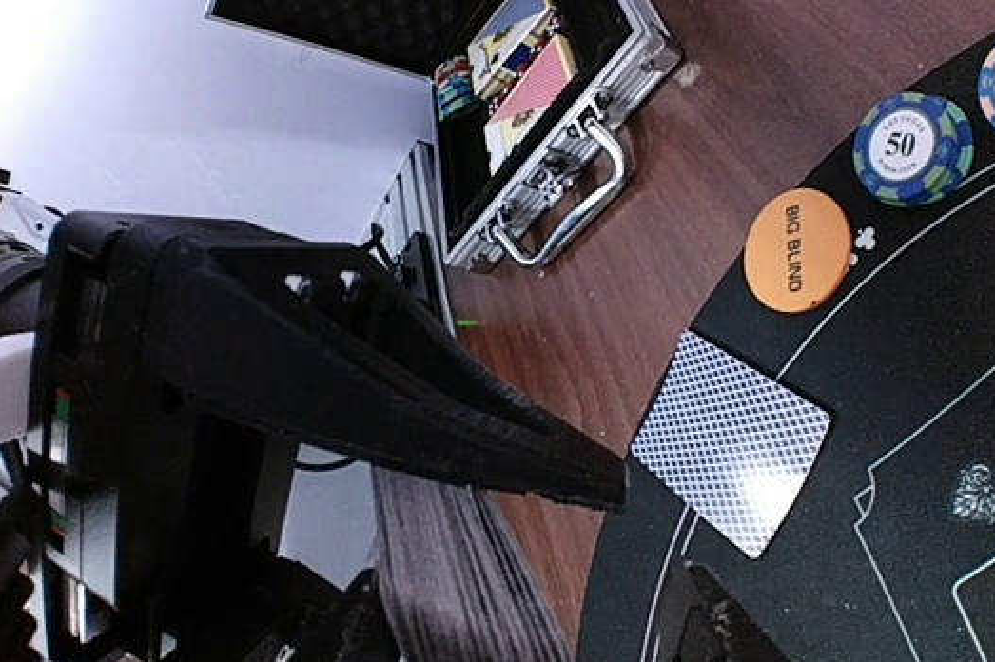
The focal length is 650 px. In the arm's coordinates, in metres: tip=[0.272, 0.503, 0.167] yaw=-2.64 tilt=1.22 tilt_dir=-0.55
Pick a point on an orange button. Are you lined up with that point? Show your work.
Orange button: pixel (799, 253)
Where the gripper would land if lowered vertically: (907, 559)
Gap right in the image ≈ -0.014 m
Gap up in the image ≈ 0.117 m
Image right, in the arm's axes = (cos(yaw), sin(yaw)) = (cos(-2.64), sin(-2.64)) = (-0.877, -0.481)
Image up, in the arm's axes = (-sin(yaw), cos(yaw)) = (0.481, -0.877)
Move = gap right × image right + gap up × image up = -0.014 × (-0.877, -0.481) + 0.117 × (0.481, -0.877) = (0.069, -0.096) m
Target = tip + move = (0.272, 0.503) + (0.069, -0.096) = (0.341, 0.407) m
Distance to move = √(0.069² + (-0.096)²) = 0.118 m
Lined up (within 0.02 m)? 0.118 ≥ 0.02, so no
